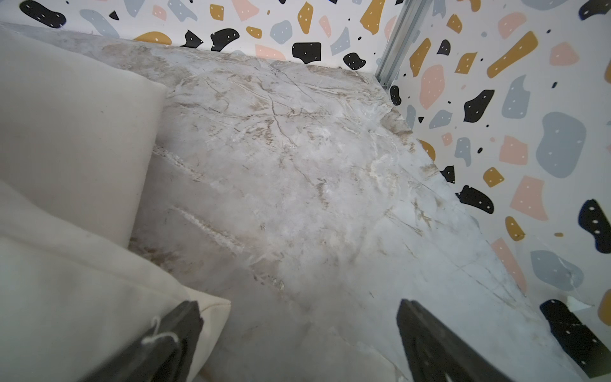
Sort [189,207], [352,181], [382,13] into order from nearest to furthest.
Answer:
[189,207], [352,181], [382,13]

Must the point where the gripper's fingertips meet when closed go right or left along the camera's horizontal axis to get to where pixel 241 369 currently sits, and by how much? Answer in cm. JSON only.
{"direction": "left", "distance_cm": 3.5}

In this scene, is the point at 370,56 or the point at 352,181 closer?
the point at 352,181

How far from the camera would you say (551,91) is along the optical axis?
217mm

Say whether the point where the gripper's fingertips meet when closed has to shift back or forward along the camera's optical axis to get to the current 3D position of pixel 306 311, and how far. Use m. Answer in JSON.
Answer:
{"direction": "forward", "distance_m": 0.051}

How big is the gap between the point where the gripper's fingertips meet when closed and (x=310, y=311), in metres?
0.058

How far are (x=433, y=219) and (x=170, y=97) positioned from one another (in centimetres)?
31.6

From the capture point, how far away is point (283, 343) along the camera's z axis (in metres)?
0.133

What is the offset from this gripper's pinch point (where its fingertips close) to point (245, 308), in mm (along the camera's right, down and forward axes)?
(-37, 22, 45)

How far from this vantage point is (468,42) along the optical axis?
0.293 m

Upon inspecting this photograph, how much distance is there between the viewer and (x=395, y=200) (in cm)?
22.1

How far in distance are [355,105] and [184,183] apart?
0.253m

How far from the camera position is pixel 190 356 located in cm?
9.0

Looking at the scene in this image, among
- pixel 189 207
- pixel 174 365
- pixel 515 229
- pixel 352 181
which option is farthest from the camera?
pixel 515 229

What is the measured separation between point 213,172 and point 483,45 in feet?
1.189

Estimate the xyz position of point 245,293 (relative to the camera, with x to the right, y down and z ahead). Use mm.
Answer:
(-37, 66, 145)

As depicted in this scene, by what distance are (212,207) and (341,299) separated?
0.399ft

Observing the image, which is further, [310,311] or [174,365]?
[310,311]

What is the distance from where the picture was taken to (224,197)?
0.608 feet

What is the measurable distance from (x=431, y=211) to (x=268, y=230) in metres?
0.170

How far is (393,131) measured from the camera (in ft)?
0.977

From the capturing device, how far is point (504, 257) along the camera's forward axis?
0.257m

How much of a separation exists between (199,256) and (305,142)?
0.511 ft

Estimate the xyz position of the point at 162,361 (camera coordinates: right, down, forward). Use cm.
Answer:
(-4.7, 5.4, 7.3)

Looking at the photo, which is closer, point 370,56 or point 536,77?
point 536,77

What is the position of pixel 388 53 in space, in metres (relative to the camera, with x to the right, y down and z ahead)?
(0.165, -0.238, 0.401)

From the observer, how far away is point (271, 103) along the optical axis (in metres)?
0.282
